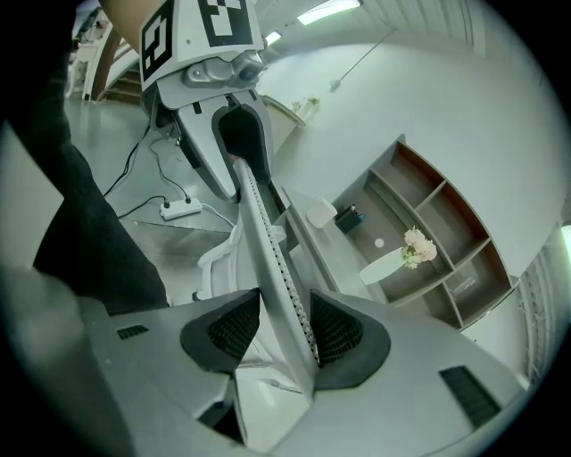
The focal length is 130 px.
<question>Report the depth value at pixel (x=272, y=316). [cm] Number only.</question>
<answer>10.9</answer>
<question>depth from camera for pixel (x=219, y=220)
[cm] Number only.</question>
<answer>77.1</answer>
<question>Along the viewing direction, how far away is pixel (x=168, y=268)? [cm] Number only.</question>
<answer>63.6</answer>
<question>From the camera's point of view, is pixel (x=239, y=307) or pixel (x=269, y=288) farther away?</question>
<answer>pixel (x=269, y=288)</answer>
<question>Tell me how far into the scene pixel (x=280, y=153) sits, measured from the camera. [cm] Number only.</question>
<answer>138.6</answer>
